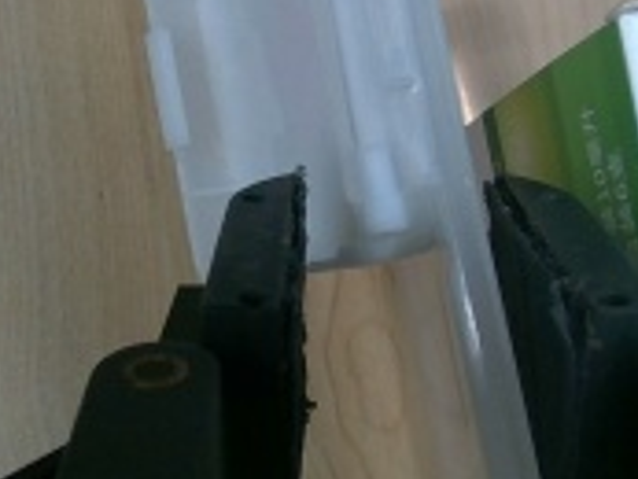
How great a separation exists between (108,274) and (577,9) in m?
0.125

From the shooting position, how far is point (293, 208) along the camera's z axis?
9.6 centimetres

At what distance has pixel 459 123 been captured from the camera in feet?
0.288

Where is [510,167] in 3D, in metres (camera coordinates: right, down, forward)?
(0.033, -0.013, 0.138)

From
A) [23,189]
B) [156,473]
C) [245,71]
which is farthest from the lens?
[23,189]

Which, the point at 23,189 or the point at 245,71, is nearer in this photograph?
the point at 245,71

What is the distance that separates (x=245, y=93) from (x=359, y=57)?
3.9 centimetres

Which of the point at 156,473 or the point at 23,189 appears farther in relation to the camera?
the point at 23,189

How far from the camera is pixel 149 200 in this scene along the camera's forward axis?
0.601 ft

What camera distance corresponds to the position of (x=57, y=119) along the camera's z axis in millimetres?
183

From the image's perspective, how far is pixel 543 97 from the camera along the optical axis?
111 mm

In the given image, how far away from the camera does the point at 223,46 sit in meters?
0.124

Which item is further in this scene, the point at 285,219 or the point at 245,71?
the point at 245,71

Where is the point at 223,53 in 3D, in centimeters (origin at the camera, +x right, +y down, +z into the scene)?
(-1.5, -2.9, 12.5)

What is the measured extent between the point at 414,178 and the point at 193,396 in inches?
1.33

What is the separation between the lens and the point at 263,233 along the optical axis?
89mm

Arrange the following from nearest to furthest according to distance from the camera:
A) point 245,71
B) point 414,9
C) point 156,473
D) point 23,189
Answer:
point 156,473, point 414,9, point 245,71, point 23,189

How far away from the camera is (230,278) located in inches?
3.17

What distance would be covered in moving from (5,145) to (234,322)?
0.128 metres

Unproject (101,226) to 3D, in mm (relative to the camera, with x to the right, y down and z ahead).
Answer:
(-49, -3, 183)

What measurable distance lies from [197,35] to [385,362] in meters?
0.090

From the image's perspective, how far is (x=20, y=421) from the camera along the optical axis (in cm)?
18.2

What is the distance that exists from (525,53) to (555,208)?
107 millimetres
